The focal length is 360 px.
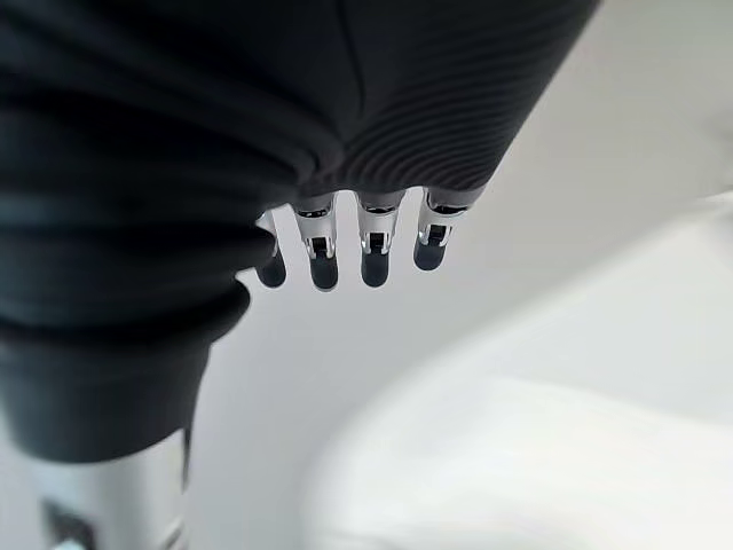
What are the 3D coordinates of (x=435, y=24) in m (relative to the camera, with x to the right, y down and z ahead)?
(0.013, -0.041, 0.056)

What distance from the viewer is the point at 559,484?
0.318 metres

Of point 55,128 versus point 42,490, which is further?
point 42,490

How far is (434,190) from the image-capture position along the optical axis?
113 millimetres

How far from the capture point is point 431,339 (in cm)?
46.9

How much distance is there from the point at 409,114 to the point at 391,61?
0.014m

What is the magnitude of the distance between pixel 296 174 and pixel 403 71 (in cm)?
2.6

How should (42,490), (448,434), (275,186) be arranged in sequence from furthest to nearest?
1. (448,434)
2. (42,490)
3. (275,186)

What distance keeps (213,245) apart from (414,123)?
0.151ft

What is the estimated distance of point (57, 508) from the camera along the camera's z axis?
3.93 inches

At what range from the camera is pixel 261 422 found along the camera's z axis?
0.483m

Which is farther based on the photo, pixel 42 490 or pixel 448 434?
pixel 448 434

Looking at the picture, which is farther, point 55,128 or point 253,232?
point 253,232

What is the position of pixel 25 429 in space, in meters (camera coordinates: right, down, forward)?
(-0.060, 0.025, 0.067)

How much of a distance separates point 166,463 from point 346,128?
101mm

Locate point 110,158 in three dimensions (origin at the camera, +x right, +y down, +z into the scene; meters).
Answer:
(-0.032, -0.018, 0.049)

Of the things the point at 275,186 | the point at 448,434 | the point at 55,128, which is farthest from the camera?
the point at 448,434

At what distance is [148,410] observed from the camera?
78 millimetres

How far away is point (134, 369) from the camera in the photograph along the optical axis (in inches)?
2.66

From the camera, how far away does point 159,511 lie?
5.27 inches

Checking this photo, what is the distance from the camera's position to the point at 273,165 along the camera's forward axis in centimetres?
6.4

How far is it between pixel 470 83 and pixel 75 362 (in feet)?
0.277
